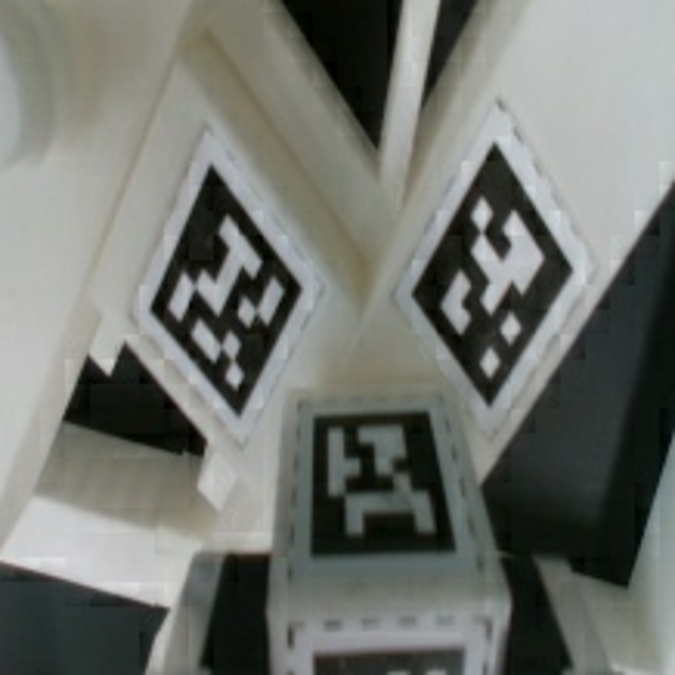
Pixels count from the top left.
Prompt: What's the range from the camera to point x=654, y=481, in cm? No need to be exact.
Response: 21 centimetres.

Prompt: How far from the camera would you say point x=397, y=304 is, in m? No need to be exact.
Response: 0.09 metres.

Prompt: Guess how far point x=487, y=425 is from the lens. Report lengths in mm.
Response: 92 millimetres.

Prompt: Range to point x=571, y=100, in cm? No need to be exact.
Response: 8 centimetres.

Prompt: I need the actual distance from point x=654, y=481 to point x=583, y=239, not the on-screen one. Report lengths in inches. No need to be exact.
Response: 6 inches.

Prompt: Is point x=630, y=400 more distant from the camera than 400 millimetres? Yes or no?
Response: No.

